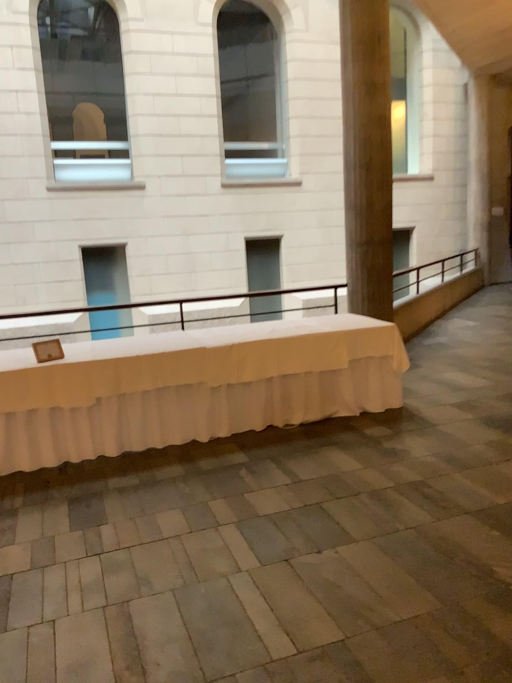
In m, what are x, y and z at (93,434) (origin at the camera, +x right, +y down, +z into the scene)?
(-1.17, 0.73, 4.14)

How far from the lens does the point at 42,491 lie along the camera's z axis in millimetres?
3662

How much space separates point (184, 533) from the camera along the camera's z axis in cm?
302

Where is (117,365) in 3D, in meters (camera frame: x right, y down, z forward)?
(-0.99, 0.23, 4.12)

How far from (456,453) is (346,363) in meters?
1.20

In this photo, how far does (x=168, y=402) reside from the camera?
4293mm

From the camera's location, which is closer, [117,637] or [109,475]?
[117,637]

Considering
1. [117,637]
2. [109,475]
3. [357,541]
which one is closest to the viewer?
[117,637]

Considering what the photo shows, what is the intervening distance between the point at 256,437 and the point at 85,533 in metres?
1.62

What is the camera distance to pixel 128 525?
315 cm

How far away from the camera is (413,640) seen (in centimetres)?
214

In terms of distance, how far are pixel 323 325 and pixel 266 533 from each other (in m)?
2.21

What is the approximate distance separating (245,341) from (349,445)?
111 centimetres

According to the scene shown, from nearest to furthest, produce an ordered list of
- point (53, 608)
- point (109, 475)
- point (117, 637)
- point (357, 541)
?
point (117, 637) → point (53, 608) → point (357, 541) → point (109, 475)

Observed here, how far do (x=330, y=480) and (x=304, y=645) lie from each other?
4.80 feet

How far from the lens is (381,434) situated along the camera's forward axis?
4.30 meters

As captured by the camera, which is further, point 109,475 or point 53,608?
point 109,475

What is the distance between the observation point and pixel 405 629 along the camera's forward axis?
86.4 inches

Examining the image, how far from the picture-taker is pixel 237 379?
4438 mm

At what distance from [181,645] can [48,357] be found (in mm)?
2670

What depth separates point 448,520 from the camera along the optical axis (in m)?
2.99

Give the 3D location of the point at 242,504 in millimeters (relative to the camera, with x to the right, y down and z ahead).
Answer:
(-71, 989, 3311)

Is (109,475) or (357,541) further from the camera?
(109,475)
